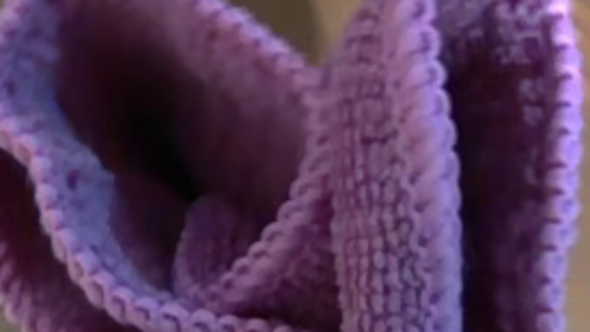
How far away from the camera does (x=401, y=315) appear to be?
6.8 cm

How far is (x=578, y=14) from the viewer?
32.4cm

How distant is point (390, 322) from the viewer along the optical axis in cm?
6.8

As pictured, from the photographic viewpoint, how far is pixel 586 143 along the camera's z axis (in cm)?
33.3

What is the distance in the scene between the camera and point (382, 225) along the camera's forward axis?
69mm
